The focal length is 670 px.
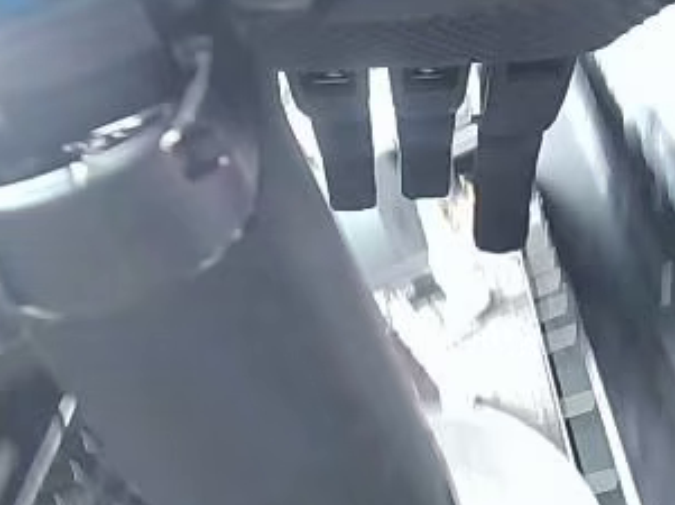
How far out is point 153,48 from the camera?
5.7 centimetres

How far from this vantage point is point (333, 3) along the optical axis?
5.6 cm

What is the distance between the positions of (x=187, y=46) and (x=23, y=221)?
20mm

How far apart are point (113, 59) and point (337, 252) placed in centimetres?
2.9

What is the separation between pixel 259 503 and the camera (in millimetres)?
80

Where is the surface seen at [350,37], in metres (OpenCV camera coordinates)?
(0.001, -0.021, 0.068)

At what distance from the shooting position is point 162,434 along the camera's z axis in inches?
2.82

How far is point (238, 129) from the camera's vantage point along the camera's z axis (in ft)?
0.205

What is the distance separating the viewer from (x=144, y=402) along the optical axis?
0.069 meters

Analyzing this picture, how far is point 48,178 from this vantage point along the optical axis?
0.187 feet

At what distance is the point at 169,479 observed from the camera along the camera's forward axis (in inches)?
3.00

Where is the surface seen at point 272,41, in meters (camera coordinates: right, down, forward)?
(-0.006, -0.020, 0.065)

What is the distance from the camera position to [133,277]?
0.198 ft

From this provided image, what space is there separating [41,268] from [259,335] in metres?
0.021

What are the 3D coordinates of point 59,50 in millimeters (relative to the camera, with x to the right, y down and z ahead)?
(-22, -16, 56)
